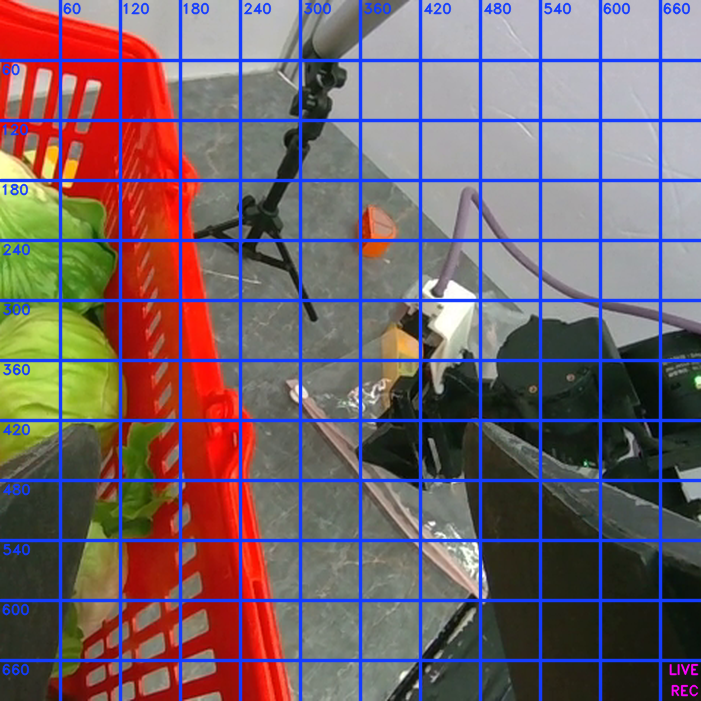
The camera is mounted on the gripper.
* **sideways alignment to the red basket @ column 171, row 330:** 2.2 inches left
